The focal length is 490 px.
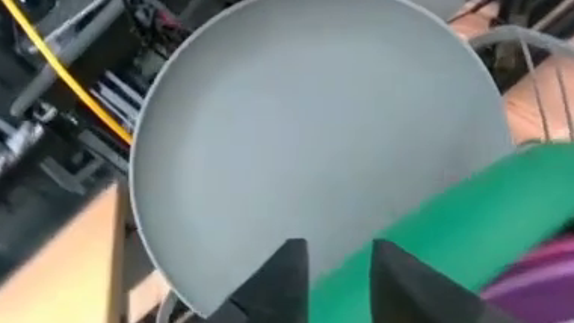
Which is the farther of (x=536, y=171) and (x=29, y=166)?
(x=29, y=166)

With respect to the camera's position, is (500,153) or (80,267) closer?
(500,153)

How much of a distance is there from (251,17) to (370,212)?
15.7 centimetres

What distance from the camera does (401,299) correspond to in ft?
0.263

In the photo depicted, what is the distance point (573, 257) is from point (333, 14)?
0.688 feet

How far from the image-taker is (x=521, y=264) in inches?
6.52

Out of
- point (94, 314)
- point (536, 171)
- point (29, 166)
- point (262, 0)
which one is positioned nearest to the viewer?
point (536, 171)

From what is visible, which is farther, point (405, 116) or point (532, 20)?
point (532, 20)

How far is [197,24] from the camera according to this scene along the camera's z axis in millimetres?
241

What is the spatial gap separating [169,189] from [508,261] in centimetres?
24.7

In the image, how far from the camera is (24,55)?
0.747 m

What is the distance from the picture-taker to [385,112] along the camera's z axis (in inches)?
13.47

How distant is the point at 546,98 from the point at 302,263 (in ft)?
1.446

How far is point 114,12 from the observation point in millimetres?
694

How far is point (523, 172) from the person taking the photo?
0.171 metres

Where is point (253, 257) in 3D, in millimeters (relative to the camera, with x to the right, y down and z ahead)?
(-25, 70, 356)

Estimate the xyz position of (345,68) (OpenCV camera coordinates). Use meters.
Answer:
(0.039, -0.063, 0.334)

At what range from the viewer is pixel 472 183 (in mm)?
179

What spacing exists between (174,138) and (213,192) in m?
0.048

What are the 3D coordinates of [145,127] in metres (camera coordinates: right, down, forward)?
(-0.094, -0.022, 0.323)

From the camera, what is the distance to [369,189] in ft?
1.151

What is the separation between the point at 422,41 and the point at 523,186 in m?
0.184

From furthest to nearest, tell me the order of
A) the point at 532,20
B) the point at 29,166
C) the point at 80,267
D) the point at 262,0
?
the point at 29,166
the point at 80,267
the point at 532,20
the point at 262,0
